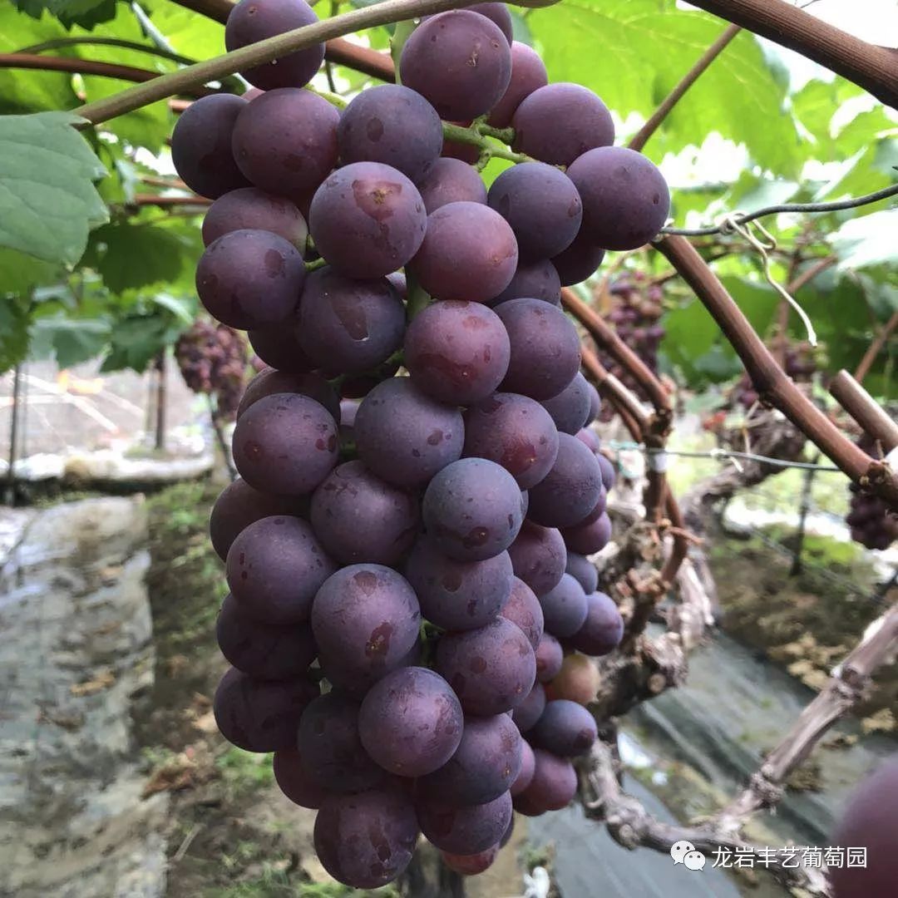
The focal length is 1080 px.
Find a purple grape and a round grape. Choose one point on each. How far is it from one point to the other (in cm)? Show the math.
Purple grape: pixel (363, 624), depth ≈ 21.7 cm
Round grape: pixel (367, 220), depth ≈ 21.3 cm
Gap in the image plane ≈ 8.0 cm
Depth gap = 21.7 - 21.3 = 0.4 cm
Distance = √(gap in the image plane² + depth gap²) = √(8.0² + 0.4²) = 8.0 cm
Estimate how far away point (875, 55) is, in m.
0.22
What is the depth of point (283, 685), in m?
0.24
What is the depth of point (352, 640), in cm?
21.7
